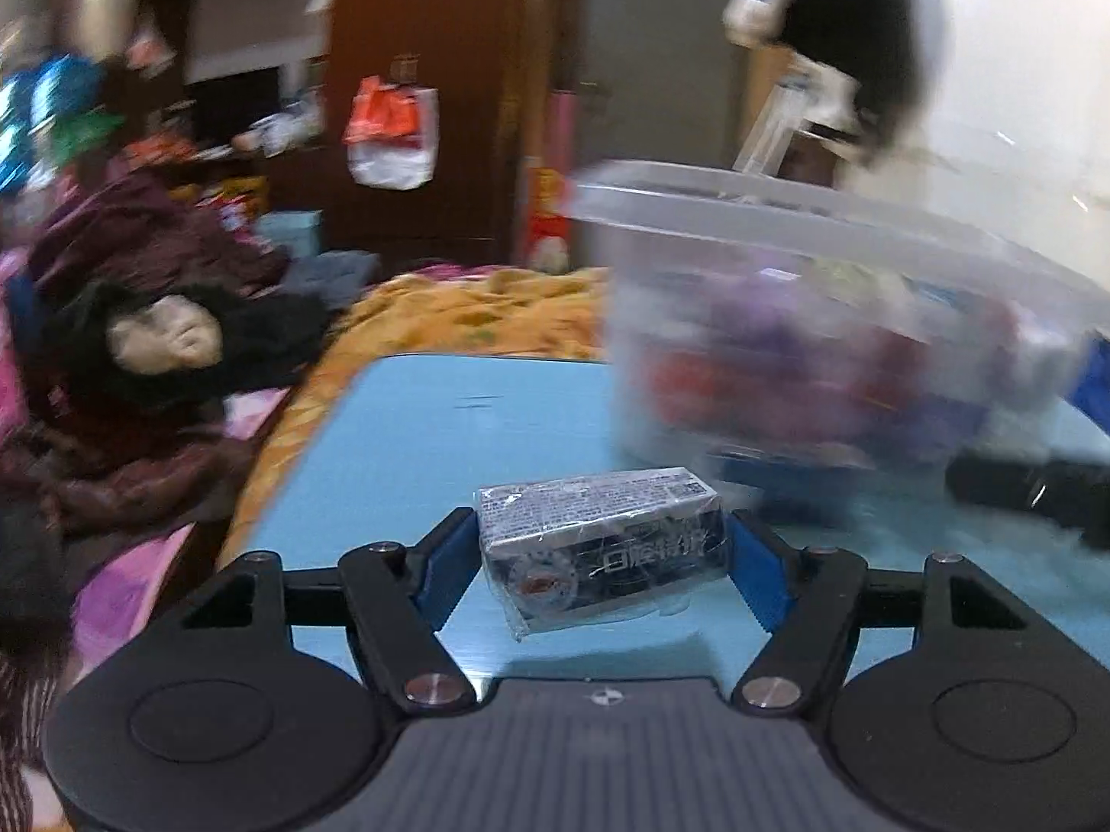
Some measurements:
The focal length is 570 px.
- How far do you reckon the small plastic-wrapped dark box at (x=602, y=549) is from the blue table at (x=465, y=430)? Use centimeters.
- about 17.1 centimeters
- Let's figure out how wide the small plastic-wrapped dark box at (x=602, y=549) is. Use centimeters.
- about 3.7 centimeters
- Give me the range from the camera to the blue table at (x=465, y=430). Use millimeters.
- about 283 millimeters
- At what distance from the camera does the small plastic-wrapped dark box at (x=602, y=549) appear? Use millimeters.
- about 128 millimeters
